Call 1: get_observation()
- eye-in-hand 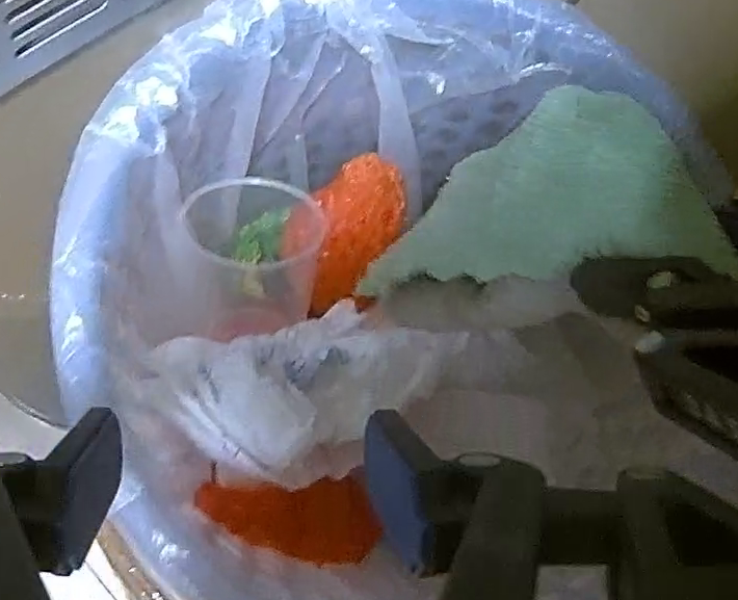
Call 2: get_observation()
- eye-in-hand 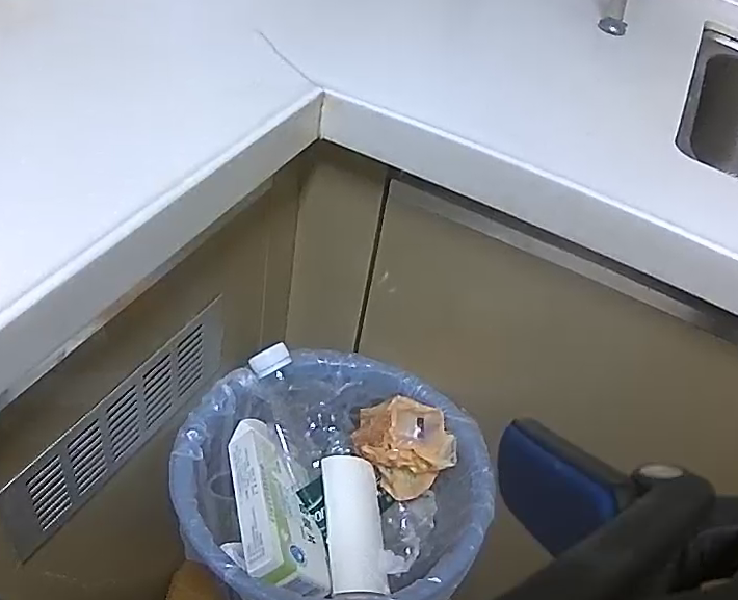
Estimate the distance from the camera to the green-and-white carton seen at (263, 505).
roughly 521mm
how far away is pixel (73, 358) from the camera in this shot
roughly 404mm
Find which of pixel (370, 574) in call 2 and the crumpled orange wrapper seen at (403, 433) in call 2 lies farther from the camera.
the crumpled orange wrapper seen at (403, 433) in call 2
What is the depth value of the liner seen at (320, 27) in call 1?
roughly 239mm
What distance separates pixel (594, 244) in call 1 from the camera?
roughly 221mm
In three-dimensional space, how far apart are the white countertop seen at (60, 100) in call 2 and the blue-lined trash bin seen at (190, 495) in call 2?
roughly 283mm
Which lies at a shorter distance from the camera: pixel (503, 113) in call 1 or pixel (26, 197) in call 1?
pixel (26, 197) in call 1
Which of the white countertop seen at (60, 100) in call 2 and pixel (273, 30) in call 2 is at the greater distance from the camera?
pixel (273, 30) in call 2
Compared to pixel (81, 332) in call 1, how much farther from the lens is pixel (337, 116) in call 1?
roughly 90mm
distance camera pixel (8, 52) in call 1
roughly 173mm
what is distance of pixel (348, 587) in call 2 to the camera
roughly 504mm
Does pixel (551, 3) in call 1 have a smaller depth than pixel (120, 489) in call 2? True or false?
true
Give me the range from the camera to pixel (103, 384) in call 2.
roughly 444mm
